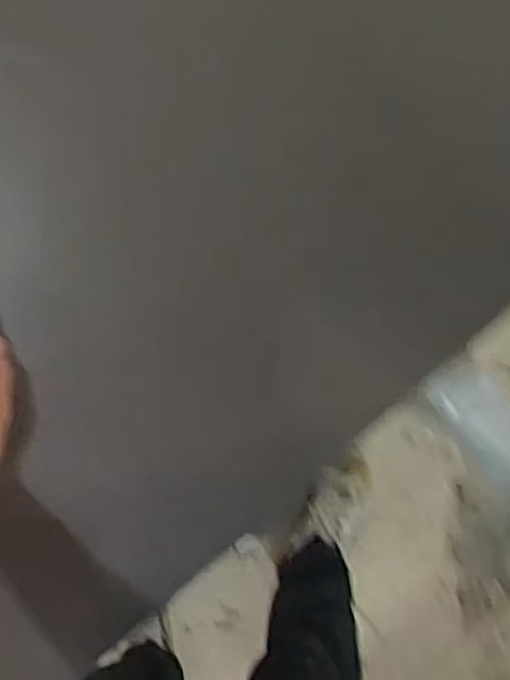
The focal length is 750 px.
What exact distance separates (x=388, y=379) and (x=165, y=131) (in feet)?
1.174

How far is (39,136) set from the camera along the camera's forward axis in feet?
2.691

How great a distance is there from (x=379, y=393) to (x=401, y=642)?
2.867 ft

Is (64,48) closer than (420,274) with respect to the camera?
No

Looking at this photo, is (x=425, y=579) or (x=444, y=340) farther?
(x=425, y=579)

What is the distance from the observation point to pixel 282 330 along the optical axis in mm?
760

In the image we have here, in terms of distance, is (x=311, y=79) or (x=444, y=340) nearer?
(x=444, y=340)

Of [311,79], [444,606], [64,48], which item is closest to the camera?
[311,79]

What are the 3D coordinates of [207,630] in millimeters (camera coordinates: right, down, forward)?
(-91, 540, 1399)

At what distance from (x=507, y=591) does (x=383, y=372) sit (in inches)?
34.23

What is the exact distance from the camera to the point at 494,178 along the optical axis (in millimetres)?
588

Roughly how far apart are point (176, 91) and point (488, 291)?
15.41 inches

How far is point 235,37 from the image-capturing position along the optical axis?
2.479ft

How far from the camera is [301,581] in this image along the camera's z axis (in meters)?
1.010

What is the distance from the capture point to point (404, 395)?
2.199 ft

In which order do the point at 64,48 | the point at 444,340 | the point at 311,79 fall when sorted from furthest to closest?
the point at 64,48
the point at 311,79
the point at 444,340

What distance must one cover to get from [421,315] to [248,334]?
0.197 meters

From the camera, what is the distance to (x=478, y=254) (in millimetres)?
604

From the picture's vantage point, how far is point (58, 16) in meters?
0.786

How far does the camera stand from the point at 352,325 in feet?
2.314

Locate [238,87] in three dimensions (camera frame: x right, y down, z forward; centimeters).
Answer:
(-1.8, -25.6, 76.3)

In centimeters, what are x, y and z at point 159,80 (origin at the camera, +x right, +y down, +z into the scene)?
(-10.2, -27.6, 79.2)

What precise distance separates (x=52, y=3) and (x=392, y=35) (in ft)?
1.198
